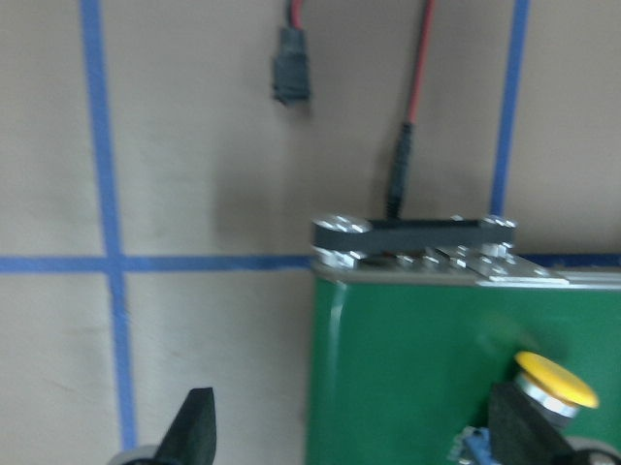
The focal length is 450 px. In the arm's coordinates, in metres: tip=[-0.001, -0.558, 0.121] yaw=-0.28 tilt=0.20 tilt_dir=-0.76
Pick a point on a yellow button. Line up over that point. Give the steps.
Yellow button: at (555, 380)
Spot straight below the gripper: (316, 326)
Gap right in the image ≈ 0.119 m
Gap up in the image ≈ -0.032 m
Image right, in the arm's axes = (cos(yaw), sin(yaw)) = (cos(-0.28), sin(-0.28)) = (0.961, -0.276)
Image up, in the arm's axes = (-sin(yaw), cos(yaw)) = (0.276, 0.961)
Move = gap right × image right + gap up × image up = 0.119 × (0.961, -0.276) + (-0.032) × (0.276, 0.961) = (0.106, -0.064) m
New position = tip + move = (-0.001, -0.558) + (0.106, -0.064) = (0.105, -0.622) m
Length of the move = √(0.106² + (-0.064)²) = 0.124 m
Lined up before the move (within 0.02 m)? 0.124 ≥ 0.02, so no
